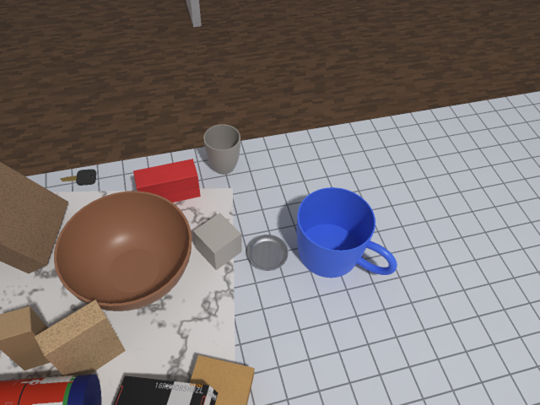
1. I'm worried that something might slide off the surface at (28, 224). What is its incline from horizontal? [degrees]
roughly 52°
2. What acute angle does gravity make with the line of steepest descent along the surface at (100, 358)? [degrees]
roughly 0°
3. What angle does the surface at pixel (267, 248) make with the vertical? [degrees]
roughly 90°
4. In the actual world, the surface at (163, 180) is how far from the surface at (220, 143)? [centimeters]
roughly 12 cm
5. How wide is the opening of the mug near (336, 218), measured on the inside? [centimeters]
roughly 9 cm
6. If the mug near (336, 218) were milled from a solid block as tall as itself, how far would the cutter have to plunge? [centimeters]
roughly 7 cm
